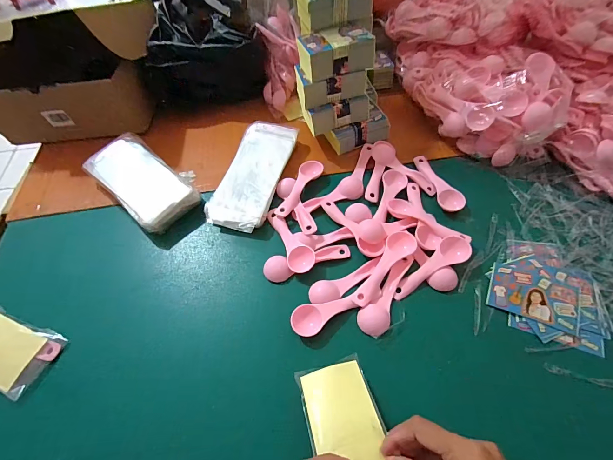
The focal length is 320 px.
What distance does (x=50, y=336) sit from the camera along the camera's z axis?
37.6 centimetres

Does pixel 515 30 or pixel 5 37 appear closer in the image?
pixel 5 37

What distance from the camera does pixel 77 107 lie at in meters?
0.517

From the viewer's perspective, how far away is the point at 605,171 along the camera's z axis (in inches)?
17.26

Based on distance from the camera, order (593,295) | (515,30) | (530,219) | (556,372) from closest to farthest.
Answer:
(556,372) < (593,295) < (530,219) < (515,30)

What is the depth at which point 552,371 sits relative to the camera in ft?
1.071

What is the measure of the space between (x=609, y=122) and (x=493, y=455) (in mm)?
449

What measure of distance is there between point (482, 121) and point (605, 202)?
19.7 centimetres

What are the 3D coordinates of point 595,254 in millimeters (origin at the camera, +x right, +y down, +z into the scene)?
(361, 31, 397)

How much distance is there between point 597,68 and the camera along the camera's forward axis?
0.461 metres

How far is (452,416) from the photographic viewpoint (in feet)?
1.061

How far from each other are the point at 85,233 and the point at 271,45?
16.69 inches

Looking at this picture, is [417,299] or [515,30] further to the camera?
[515,30]

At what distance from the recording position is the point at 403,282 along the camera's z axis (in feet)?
1.273

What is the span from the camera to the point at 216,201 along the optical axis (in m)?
0.456

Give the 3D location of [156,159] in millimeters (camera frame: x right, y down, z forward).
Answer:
(-231, -108, 489)

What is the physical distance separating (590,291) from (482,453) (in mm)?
267

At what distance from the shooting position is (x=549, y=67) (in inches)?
17.70

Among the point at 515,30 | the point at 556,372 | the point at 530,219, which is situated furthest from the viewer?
the point at 515,30

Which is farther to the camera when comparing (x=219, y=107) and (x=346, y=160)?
(x=219, y=107)

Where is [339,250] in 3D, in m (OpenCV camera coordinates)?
(0.043, 0.027, 0.419)

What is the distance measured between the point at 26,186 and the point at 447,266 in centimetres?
67.0

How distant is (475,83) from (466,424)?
17.06 inches
